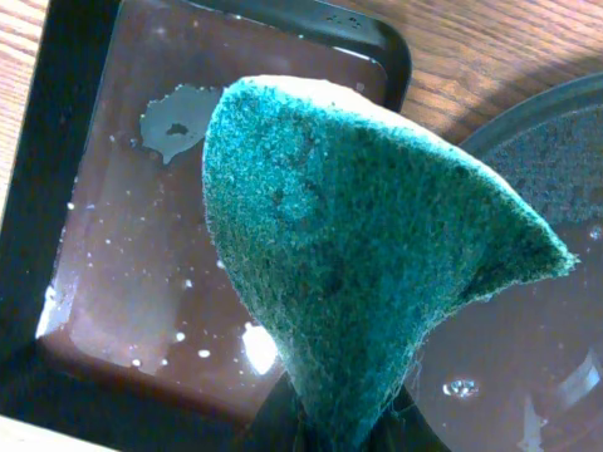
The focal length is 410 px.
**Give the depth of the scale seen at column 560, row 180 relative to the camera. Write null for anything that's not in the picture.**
null

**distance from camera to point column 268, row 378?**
Looks like 26.9 cm.

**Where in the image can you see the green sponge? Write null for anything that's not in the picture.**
column 348, row 239

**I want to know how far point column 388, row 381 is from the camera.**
The depth is 6.5 cm.

